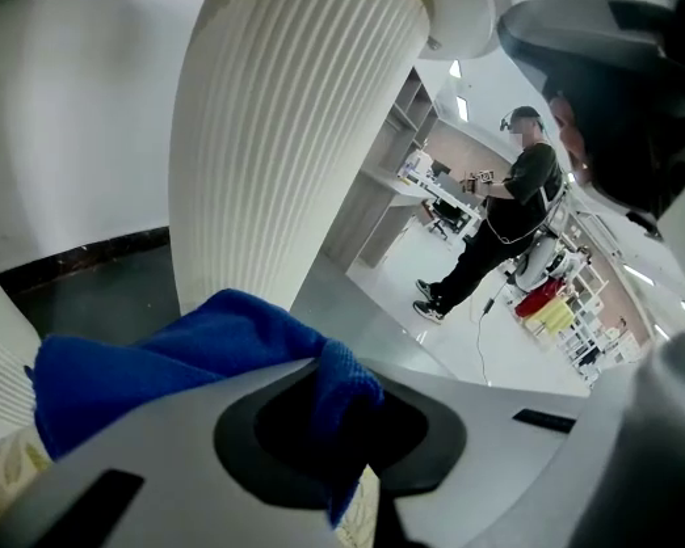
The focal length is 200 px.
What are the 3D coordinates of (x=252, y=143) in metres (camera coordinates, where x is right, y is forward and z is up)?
(-0.100, 0.182, 0.146)

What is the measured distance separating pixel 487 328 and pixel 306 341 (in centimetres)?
263.0

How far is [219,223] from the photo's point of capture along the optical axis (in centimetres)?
24.3

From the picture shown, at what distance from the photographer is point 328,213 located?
32.5 centimetres

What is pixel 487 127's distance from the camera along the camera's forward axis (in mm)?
3362

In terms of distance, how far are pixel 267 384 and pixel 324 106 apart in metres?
0.253

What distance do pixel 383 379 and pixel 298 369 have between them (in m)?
0.041

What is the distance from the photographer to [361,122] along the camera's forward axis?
0.709ft

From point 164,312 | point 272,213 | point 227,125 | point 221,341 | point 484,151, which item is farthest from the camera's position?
point 484,151

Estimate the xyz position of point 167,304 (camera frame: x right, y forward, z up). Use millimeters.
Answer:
(-519, 469, -100)

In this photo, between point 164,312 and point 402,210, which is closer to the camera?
point 164,312

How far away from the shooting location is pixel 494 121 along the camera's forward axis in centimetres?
302.3

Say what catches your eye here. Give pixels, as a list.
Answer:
- person (496, 231)
- blue cloth (175, 355)

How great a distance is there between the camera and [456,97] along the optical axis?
289.4 cm

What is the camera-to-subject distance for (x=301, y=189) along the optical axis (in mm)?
253

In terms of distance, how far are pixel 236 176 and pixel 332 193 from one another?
14.4 centimetres

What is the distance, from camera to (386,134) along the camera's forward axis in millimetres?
1031

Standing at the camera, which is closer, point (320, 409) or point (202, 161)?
point (320, 409)
